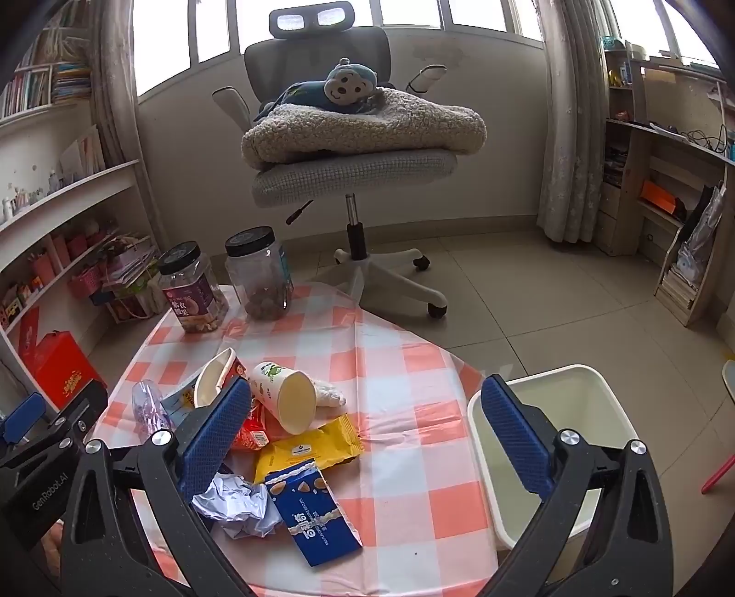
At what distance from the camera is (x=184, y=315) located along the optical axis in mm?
482

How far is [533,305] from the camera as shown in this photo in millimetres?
860

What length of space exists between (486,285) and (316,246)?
2.705 ft

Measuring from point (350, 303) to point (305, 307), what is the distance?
0.09 meters

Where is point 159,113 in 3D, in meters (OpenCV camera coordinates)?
(-1.027, -0.924, 0.876)

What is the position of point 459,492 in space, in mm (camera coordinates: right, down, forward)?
(94, 197, 231)

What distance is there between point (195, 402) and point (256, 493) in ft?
0.37

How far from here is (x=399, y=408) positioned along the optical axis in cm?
33.4

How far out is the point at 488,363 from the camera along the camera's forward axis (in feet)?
2.28

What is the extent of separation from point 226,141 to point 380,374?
124.9cm

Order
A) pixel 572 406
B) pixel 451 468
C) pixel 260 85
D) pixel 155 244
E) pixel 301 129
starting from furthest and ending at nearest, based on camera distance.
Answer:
pixel 155 244
pixel 260 85
pixel 301 129
pixel 572 406
pixel 451 468

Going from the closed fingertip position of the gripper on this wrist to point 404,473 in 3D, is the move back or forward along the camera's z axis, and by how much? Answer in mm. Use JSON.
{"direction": "forward", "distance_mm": 131}

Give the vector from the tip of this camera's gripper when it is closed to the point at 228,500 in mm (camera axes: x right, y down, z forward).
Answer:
(-126, 142, 55)

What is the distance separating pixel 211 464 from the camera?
70 mm

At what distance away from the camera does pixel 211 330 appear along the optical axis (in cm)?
51.1

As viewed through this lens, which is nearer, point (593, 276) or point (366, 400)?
point (366, 400)

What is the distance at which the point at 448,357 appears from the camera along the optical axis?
0.40m

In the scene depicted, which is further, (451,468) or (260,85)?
(260,85)

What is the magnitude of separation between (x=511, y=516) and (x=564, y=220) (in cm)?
126.1

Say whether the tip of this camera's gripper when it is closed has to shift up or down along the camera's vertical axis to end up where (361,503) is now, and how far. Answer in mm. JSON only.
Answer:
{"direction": "down", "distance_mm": 172}

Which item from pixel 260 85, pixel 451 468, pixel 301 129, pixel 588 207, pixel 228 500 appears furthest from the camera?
pixel 588 207

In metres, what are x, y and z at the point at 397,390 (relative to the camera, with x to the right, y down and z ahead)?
(0.039, 0.118, 0.357)

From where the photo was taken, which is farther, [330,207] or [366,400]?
[330,207]

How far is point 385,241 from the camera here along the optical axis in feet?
4.55

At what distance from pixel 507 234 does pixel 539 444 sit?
4.916 feet

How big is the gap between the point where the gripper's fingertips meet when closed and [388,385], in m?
0.25

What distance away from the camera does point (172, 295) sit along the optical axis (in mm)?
449
